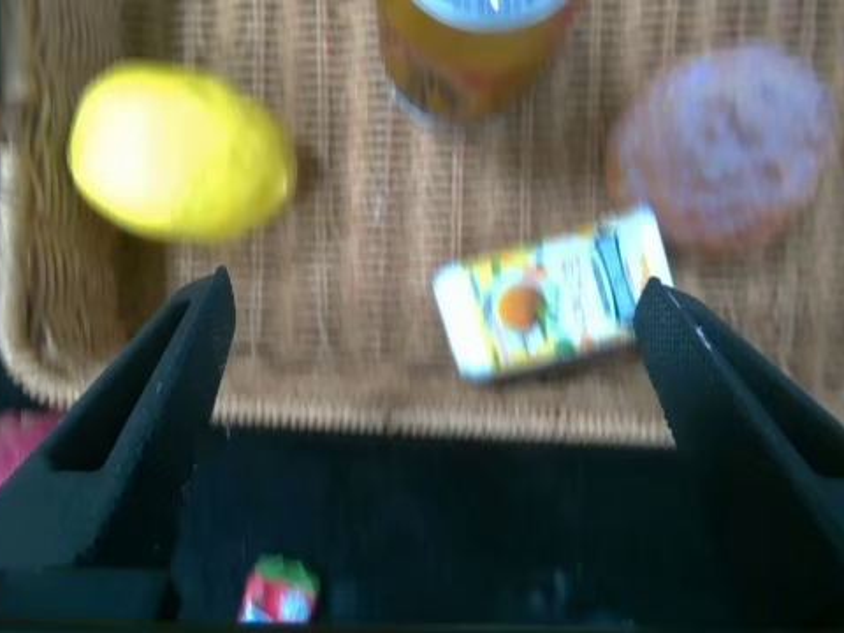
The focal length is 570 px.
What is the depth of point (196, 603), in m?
0.262
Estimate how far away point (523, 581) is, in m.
0.254
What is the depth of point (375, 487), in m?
0.256
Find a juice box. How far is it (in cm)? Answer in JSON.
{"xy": [552, 294], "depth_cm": 20.1}
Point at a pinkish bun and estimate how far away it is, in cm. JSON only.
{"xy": [727, 143], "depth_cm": 18.2}
